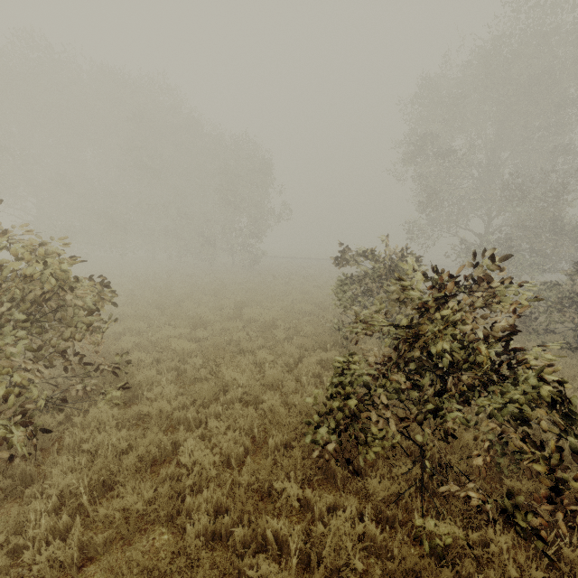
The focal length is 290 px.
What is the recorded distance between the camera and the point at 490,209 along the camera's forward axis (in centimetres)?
1894

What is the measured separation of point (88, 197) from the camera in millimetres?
25734

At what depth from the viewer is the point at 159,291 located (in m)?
15.3

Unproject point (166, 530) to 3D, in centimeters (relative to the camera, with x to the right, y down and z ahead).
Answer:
(-153, 302, 361)

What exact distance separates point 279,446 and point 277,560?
1.52 meters

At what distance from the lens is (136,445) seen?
450cm

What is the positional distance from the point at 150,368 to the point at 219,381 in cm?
216

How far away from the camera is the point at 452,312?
11.0ft

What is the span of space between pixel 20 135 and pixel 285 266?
83.7ft

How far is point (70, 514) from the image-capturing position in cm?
359

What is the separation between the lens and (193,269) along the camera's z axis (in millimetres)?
24375

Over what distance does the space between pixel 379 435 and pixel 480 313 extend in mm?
13760

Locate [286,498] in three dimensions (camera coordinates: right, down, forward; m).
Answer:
(-0.03, 3.01, 4.16)

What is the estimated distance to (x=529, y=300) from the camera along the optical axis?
12.1 feet

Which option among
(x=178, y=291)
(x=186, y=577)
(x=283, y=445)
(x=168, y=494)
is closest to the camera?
(x=186, y=577)

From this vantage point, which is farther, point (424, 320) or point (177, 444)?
point (177, 444)

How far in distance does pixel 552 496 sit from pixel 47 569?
546 centimetres

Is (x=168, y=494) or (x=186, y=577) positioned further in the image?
(x=168, y=494)

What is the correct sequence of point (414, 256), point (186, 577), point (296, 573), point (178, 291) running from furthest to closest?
1. point (178, 291)
2. point (414, 256)
3. point (296, 573)
4. point (186, 577)

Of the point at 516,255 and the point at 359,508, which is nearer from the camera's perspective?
the point at 359,508

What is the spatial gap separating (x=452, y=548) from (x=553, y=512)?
1.56 metres

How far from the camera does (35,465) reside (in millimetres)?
4500

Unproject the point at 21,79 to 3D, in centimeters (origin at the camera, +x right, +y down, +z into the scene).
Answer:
(-2009, -1569, 2169)
